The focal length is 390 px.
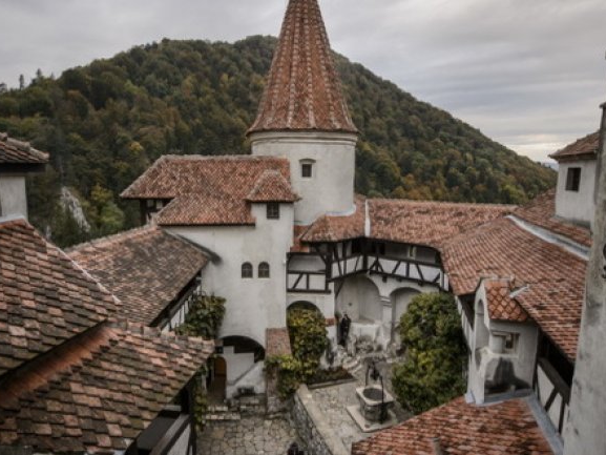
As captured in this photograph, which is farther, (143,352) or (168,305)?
(168,305)

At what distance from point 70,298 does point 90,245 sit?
7.80m

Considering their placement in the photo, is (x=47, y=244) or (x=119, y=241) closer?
(x=47, y=244)

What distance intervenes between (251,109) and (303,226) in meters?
42.9

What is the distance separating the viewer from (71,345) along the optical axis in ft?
17.0

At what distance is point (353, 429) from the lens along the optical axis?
13.4 meters

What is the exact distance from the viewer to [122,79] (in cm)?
5660

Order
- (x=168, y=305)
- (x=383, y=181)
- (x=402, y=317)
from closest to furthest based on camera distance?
(x=168, y=305)
(x=402, y=317)
(x=383, y=181)

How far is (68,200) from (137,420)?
3765cm

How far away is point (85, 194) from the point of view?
42.3 m

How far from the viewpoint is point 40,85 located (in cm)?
5173

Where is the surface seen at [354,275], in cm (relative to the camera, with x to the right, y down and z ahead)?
(275, 259, 2122)

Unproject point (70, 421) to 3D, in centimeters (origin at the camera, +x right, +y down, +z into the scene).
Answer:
(-249, 208, 413)

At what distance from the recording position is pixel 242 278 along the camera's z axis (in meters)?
17.3

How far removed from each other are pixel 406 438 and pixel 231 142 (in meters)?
47.1

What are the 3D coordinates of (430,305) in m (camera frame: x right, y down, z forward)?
(4.06, 2.49, 12.74)

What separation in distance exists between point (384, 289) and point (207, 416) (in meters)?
10.3

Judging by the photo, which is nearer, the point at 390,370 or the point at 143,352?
the point at 143,352

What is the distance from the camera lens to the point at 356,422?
1362 centimetres

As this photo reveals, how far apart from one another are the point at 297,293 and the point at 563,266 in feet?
37.7

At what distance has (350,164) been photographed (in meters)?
19.4

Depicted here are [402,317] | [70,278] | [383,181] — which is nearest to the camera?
[70,278]

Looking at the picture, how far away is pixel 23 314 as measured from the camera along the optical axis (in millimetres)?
4573
